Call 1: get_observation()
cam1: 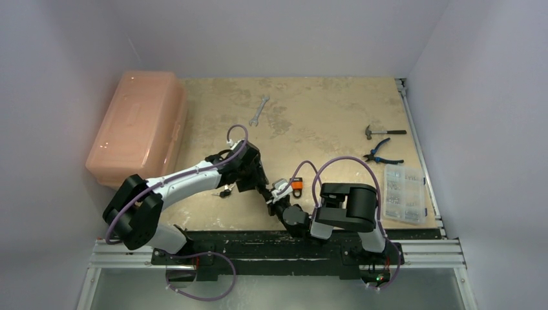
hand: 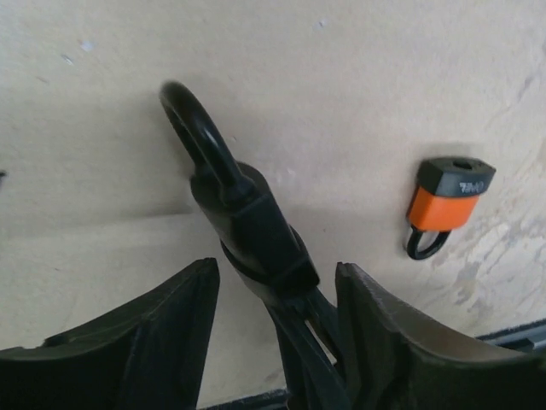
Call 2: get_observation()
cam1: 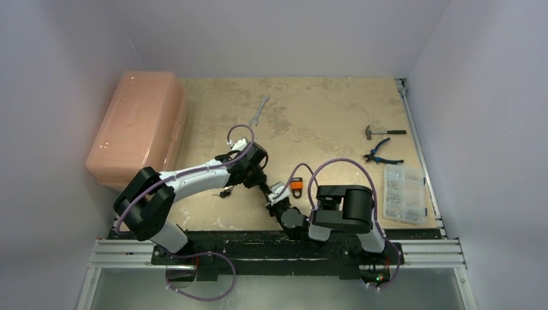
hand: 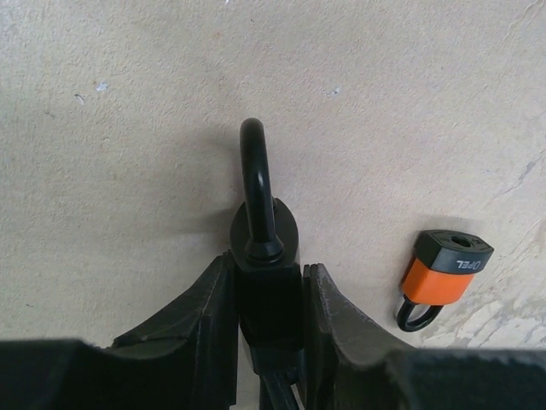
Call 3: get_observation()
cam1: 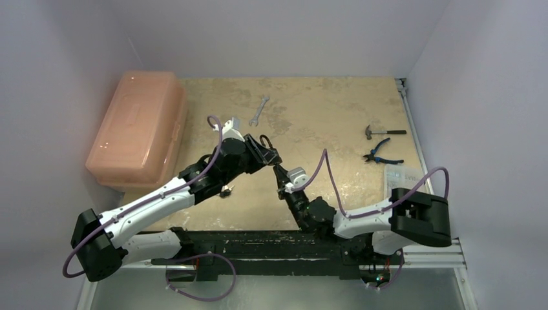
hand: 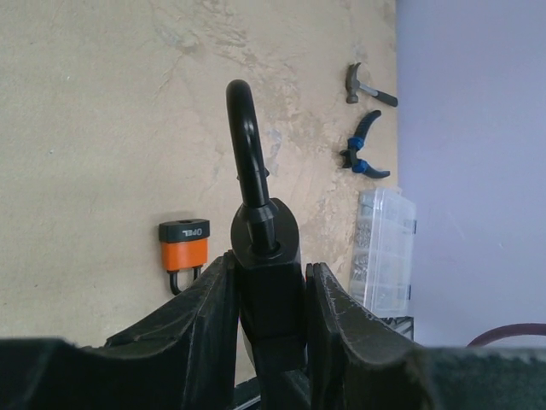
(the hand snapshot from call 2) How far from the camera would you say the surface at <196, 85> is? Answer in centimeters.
13.9
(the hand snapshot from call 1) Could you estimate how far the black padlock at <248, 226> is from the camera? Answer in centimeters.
12.5
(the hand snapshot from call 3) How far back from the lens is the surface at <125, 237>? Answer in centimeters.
31.7
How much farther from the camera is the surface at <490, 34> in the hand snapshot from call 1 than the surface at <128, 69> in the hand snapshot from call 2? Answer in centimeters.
6.0
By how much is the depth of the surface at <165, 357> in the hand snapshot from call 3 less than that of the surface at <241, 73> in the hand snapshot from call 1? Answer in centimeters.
9.7
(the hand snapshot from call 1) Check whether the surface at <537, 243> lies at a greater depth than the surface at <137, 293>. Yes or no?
Yes.
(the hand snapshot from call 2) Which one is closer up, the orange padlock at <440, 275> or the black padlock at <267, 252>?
black padlock
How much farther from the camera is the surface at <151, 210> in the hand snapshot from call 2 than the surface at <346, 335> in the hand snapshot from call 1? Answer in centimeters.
3.3
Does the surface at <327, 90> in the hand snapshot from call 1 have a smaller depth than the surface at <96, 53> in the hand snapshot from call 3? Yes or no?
Yes.
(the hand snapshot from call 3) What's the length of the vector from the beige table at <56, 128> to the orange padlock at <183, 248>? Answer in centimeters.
13.6
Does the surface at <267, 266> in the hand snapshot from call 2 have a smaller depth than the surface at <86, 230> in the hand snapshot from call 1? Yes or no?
Yes.
